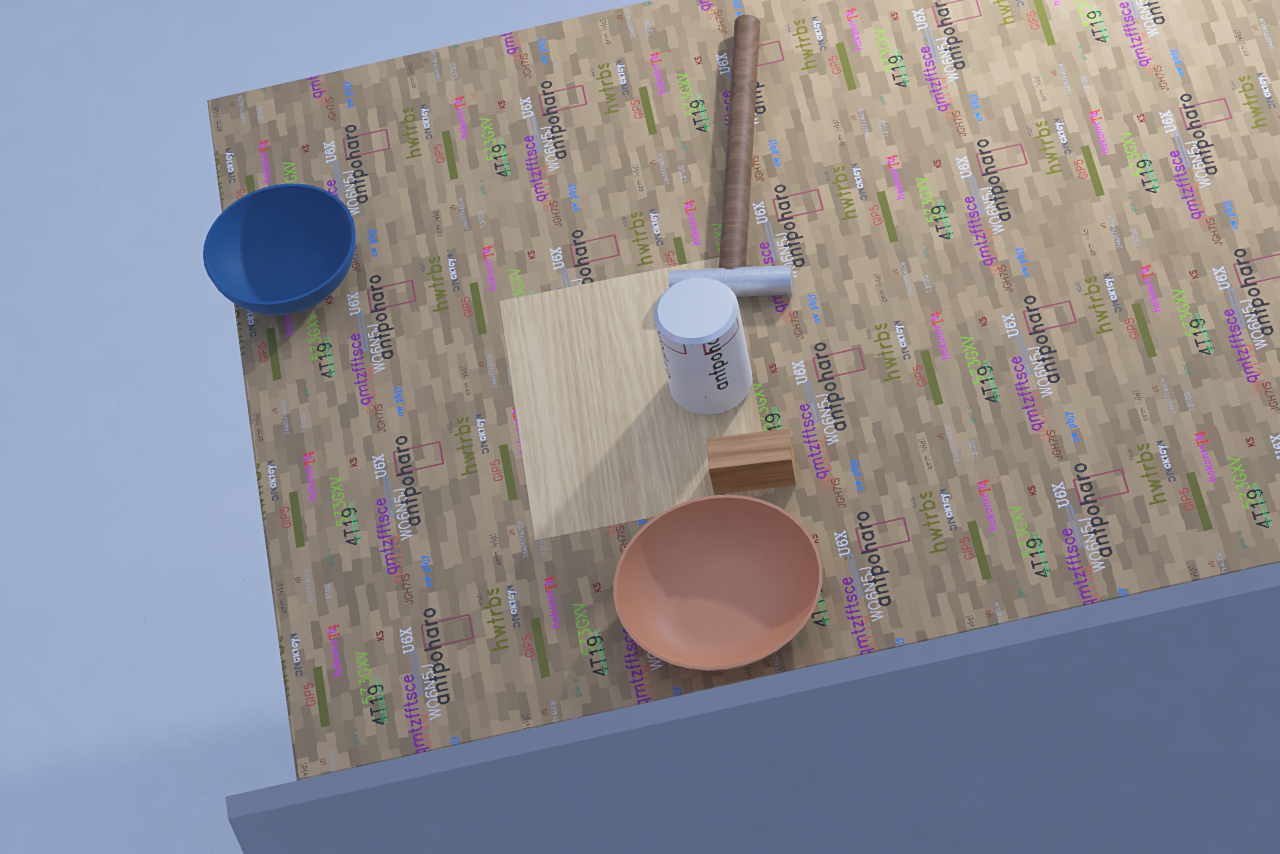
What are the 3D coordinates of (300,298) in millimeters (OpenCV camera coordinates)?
(-307, -116, 3453)

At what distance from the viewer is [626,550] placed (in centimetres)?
324.6

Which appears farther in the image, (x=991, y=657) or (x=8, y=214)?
(x=8, y=214)

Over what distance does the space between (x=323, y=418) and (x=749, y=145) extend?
1.544 ft

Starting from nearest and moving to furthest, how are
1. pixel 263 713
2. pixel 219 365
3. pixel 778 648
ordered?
1. pixel 778 648
2. pixel 263 713
3. pixel 219 365

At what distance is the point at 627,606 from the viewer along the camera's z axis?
322.6 cm

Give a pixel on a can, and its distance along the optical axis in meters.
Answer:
(703, 346), 3.290 meters

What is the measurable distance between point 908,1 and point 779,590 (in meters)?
0.683

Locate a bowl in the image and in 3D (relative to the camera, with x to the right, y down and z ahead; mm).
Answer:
(718, 582), at (67, 133, 3260)

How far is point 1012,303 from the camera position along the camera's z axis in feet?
11.151

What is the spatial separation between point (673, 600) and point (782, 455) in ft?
0.520

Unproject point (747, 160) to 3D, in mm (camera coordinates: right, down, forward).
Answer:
(99, -245, 3515)

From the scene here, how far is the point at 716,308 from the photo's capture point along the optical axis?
3302 millimetres

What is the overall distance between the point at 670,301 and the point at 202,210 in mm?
1542

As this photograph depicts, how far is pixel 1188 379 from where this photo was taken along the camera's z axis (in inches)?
130.75

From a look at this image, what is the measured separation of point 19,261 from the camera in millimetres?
4731

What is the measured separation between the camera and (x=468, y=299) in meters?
3.492

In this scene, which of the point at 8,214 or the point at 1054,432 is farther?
the point at 8,214

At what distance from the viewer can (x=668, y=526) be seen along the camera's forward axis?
10.722ft
